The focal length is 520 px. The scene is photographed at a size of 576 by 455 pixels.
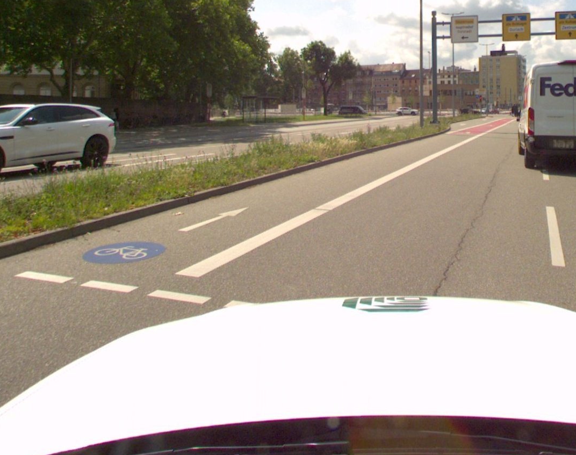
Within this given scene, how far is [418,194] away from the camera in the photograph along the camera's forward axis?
27.8 feet

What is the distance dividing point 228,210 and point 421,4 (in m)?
23.8

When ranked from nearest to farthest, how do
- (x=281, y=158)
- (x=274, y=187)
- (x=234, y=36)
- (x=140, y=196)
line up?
(x=140, y=196)
(x=274, y=187)
(x=281, y=158)
(x=234, y=36)

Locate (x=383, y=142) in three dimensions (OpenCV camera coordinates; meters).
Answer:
(3.29, -2.78, 17.54)

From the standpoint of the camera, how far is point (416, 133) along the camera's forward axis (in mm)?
21699

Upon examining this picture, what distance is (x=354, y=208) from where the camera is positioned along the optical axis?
24.6ft

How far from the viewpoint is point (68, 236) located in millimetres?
6313

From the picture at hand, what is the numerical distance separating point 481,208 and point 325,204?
7.39 feet

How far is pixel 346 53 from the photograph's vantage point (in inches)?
2840

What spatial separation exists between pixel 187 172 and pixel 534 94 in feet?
24.7

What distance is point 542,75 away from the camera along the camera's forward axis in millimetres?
10457

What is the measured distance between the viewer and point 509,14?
95.8 ft

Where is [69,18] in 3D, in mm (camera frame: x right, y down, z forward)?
(-10258, -9773, 25212)

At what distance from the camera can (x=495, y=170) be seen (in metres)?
11.3

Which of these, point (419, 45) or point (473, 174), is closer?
point (473, 174)

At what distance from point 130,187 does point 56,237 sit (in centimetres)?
210

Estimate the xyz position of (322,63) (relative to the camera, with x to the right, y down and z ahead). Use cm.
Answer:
(473, -2251, 7101)

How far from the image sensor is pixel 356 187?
9165 millimetres

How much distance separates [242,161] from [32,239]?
18.7ft

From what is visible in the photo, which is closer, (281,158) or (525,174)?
(525,174)

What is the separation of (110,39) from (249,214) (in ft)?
109

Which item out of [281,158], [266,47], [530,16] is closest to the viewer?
[281,158]

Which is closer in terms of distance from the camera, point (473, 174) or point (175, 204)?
point (175, 204)
